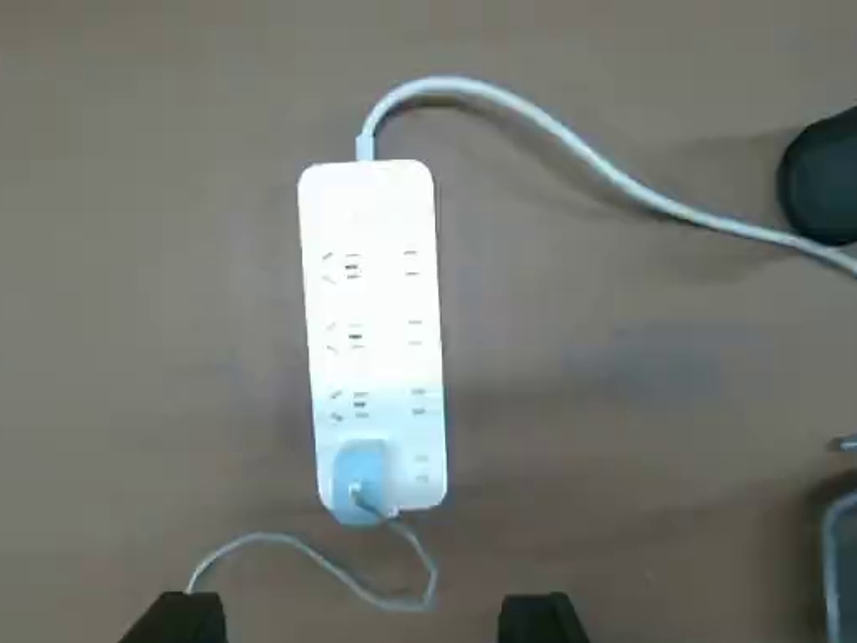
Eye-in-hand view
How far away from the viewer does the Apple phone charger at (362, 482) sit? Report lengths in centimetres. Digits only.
37.5
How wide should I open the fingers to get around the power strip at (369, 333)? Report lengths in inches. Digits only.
3.1
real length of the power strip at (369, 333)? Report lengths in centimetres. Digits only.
21.2
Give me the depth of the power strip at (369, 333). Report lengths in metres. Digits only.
0.382
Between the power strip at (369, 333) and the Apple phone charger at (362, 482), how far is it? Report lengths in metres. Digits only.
0.088
